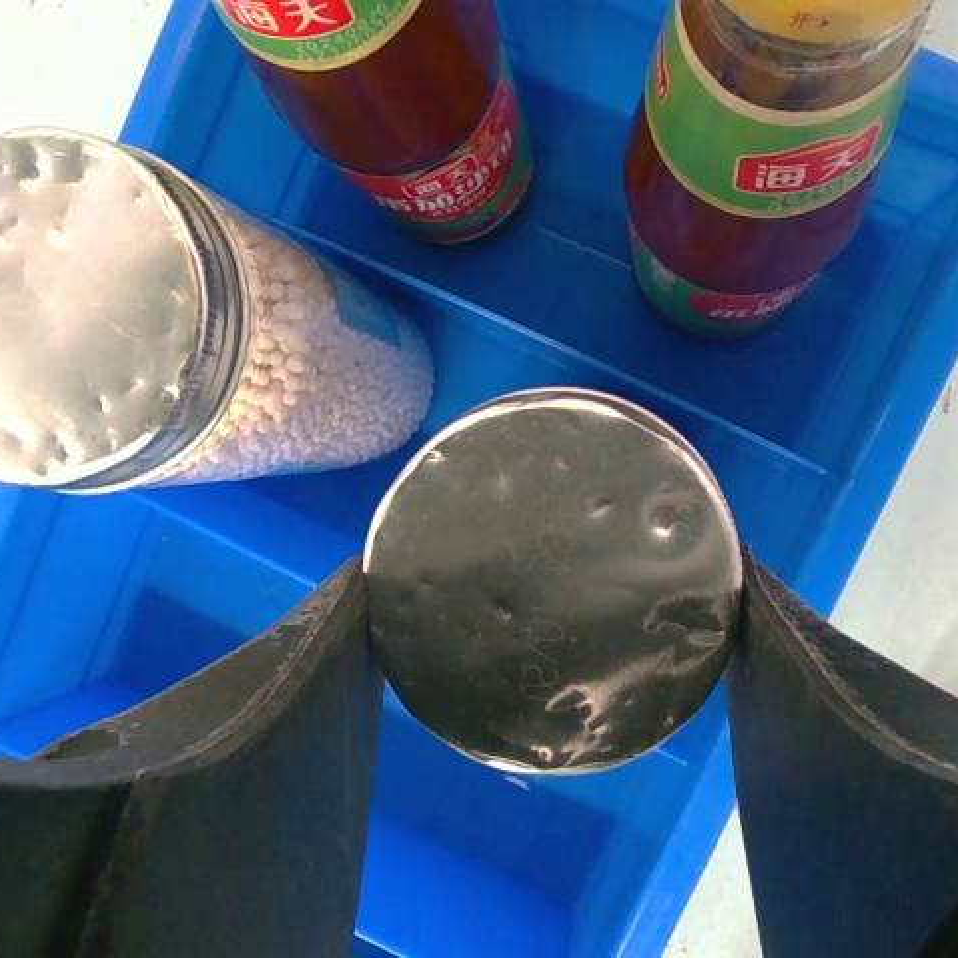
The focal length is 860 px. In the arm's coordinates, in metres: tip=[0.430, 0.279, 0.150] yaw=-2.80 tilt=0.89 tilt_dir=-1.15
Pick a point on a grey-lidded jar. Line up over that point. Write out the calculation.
Grey-lidded jar: at (134, 344)
Going straight down, the gripper lands at: (558, 576)
Offset right in the picture: about -0.063 m
Offset up in the picture: about 0.038 m
Picture right, in the arm's axes = (cos(yaw), sin(yaw)) = (cos(-2.80), sin(-2.80)) = (-0.942, -0.335)
Picture up, in the arm's axes = (-sin(yaw), cos(yaw)) = (0.335, -0.942)
Move = offset right * picture right + offset up * picture up = -0.063 * (-0.942, -0.335) + 0.038 * (0.335, -0.942) = (0.072, -0.015) m
New position = tip + move = (0.430, 0.279) + (0.072, -0.015) = (0.502, 0.264) m
Length of the move = sqrt(0.072^2 + (-0.015)^2) = 0.074 m
Lined up before the move (within 0.02 m)? 0.074 >= 0.02, so no
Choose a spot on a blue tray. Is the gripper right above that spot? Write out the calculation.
Blue tray: at (104, 589)
Going straight down, the gripper lands at: (558, 576)
Offset right in the picture: about -0.156 m
Offset up in the picture: about -0.019 m
Picture right, in the arm's axes = (cos(yaw), sin(yaw)) = (cos(-2.80), sin(-2.80)) = (-0.942, -0.335)
Picture up, in the arm's axes = (-sin(yaw), cos(yaw)) = (0.335, -0.942)
Move = offset right * picture right + offset up * picture up = -0.156 * (-0.942, -0.335) + (-0.019) * (0.335, -0.942) = (0.141, 0.070) m
New position = tip + move = (0.430, 0.279) + (0.141, 0.070) = (0.571, 0.349) m
Length of the move = sqrt(0.141^2 + 0.070^2) = 0.157 m
Lined up (within 0.02 m)? 0.157 >= 0.02, so no
